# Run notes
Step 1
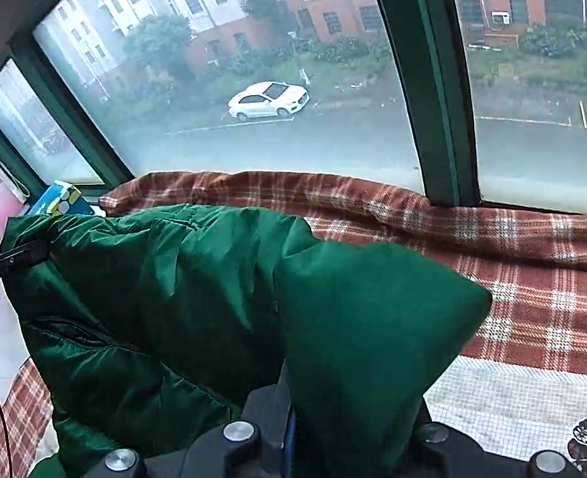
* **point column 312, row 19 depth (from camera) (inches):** 12.0
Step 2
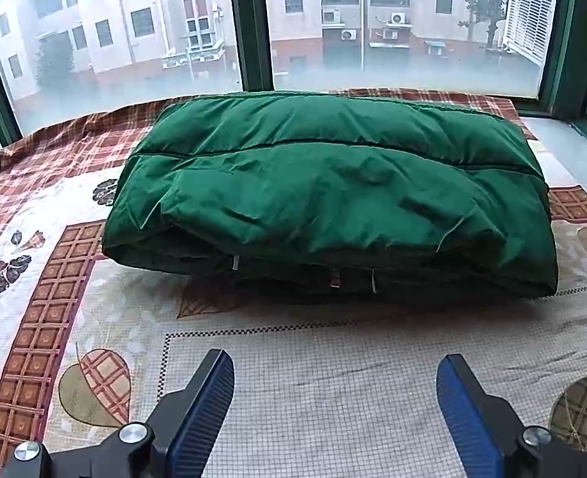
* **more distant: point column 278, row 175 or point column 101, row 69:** point column 101, row 69
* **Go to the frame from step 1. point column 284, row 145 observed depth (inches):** 17.9
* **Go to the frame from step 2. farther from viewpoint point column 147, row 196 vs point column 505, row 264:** point column 147, row 196
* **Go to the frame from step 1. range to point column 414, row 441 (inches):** 2.8
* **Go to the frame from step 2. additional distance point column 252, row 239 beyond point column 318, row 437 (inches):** 2.2
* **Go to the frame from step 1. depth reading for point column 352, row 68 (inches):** 13.0
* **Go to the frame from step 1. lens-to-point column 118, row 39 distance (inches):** 16.5
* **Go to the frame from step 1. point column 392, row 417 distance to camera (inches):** 2.8
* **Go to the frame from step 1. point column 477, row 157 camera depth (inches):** 12.4
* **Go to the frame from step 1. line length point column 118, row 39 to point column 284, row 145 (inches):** 10.6
